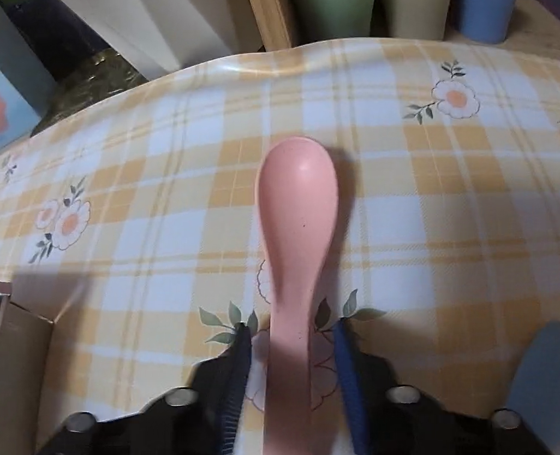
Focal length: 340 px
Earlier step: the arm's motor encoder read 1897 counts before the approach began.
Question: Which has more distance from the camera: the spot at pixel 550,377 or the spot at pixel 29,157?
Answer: the spot at pixel 29,157

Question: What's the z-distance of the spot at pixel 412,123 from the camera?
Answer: 17.2 cm

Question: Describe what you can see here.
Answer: A spoon lies on a checked, flower-patterned table covering, with gripper fingers reaching in from the bottom and a few other items around the edges.

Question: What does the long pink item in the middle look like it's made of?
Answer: It looks like it is made of plastic.

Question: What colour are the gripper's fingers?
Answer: Black

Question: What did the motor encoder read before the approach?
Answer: 1897 counts

